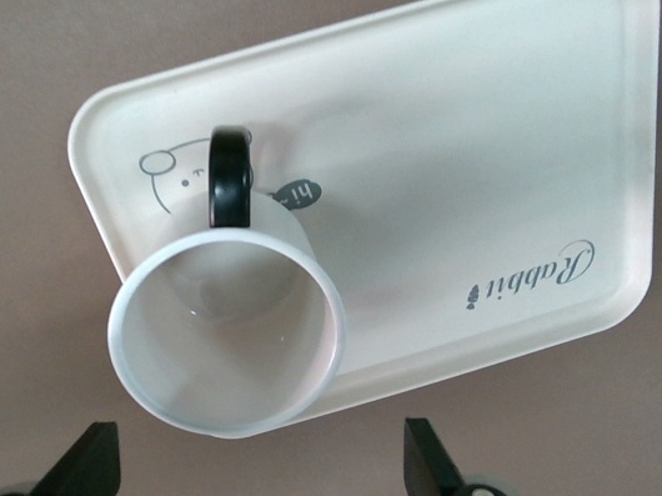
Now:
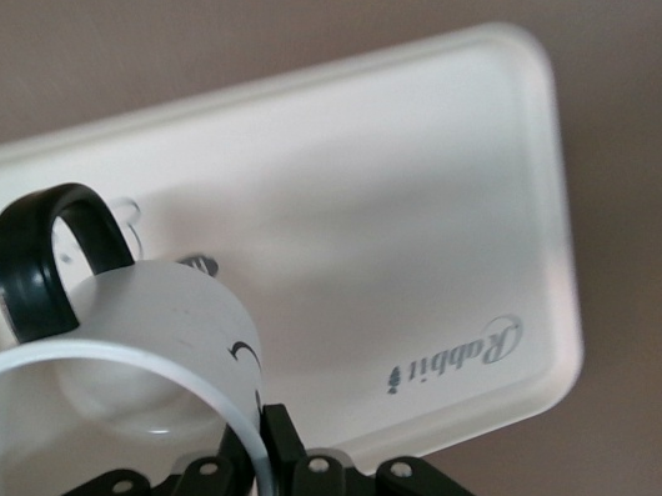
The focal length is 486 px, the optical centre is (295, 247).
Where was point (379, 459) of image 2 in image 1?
[454, 366]
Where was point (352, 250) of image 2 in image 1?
[445, 176]
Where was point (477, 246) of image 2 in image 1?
[563, 173]
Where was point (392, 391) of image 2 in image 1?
[470, 307]
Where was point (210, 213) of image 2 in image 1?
[316, 140]
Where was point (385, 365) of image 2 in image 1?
[466, 283]
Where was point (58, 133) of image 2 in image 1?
[177, 62]
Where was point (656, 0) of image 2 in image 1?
out of view
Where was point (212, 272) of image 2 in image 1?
[316, 197]
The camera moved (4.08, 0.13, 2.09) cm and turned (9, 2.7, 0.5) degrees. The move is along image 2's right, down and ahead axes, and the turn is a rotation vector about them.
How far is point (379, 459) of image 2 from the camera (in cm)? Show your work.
Match in image 1: (454, 366)
Lens distortion: small
Corrected for the turn = (454, 366) rotated by (-9, -2.7, -0.5) degrees = (438, 447)
Shift in x = 438 - 379 = 59 px
Pixels from centre = 438 - 295 = 143 px
Depth = (focal length * move right - pixels from centre * move ahead) / shift = (486 * 4.08 - 143 * 2.09) / 59 = (1982.88 - 298.87) / 59 = 1684.01 / 59 = 28.5 cm
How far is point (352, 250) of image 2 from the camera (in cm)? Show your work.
Match in image 1: (445, 176)
Lens distortion: small
Corrected for the turn = (445, 176) rotated by (-9, -2.7, -0.5) degrees = (419, 252)
Shift in x = 419 - 352 = 67 px
Pixels from centre = 419 - 295 = 124 px
Depth = (focal length * move right - pixels from centre * move ahead) / shift = (486 * 4.08 - 124 * 2.09) / 67 = (1982.88 - 259.16) / 67 = 1723.72 / 67 = 25.7 cm
